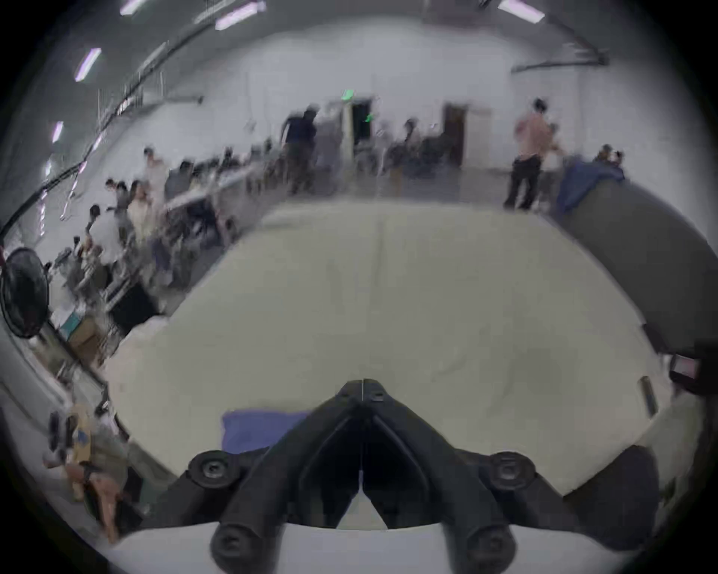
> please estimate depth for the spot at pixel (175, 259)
The camera's distance to the spot at pixel (175, 259) comes out to 1.79 m.
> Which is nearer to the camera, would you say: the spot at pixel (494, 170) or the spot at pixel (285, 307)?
Comparing the spot at pixel (494, 170) and the spot at pixel (285, 307), the smaller distance from the camera belongs to the spot at pixel (285, 307).
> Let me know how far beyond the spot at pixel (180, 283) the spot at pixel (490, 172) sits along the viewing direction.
The extra depth of the spot at pixel (490, 172) over the spot at pixel (180, 283) is 3.61 m.
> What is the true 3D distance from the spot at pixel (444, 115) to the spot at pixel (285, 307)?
Measured point to point, the spot at pixel (444, 115) and the spot at pixel (285, 307) are 7.34 m apart.
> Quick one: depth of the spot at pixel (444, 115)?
In this image, the depth of the spot at pixel (444, 115) is roughly 4.78 m.
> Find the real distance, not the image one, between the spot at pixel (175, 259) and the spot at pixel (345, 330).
The segment joining the spot at pixel (175, 259) and the spot at pixel (345, 330) has a length of 2.43 m.
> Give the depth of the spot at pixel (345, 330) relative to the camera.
Relative to the camera, the spot at pixel (345, 330) sits at a depth of 0.52 m.
